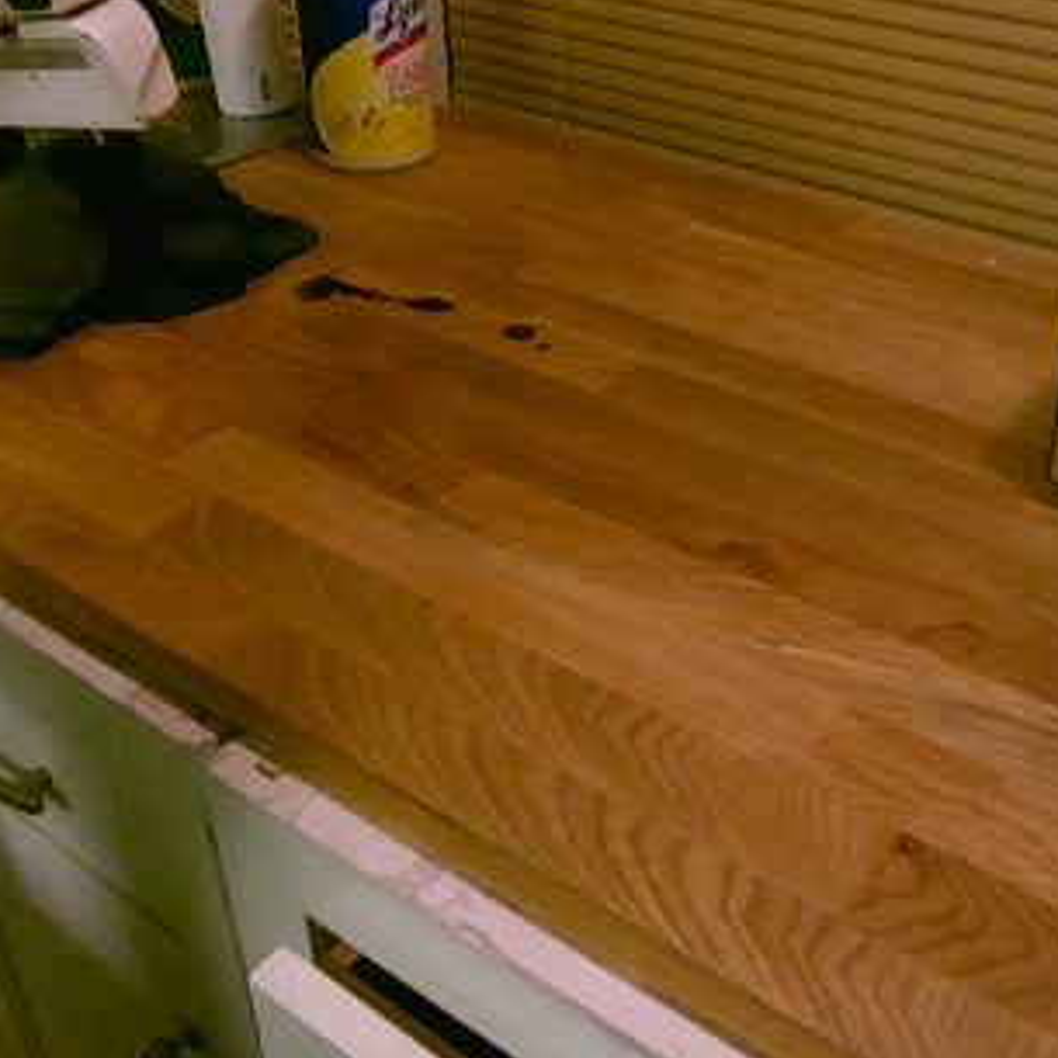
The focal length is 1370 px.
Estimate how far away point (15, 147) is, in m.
0.910
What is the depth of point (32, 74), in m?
0.840
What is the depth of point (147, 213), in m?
0.909
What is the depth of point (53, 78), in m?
0.835
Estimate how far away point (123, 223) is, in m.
0.898
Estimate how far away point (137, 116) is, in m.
0.828
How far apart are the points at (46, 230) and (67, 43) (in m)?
0.168
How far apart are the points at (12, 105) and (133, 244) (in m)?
0.110
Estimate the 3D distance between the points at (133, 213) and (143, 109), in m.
0.093
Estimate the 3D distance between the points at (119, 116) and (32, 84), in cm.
6.3
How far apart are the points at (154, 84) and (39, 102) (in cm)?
8.1
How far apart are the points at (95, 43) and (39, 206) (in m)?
0.178
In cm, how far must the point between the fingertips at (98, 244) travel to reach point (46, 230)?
3.9
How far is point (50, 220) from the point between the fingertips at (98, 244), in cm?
4.1
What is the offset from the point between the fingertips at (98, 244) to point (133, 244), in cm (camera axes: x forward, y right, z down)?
-3.0, 3.5, 0.4
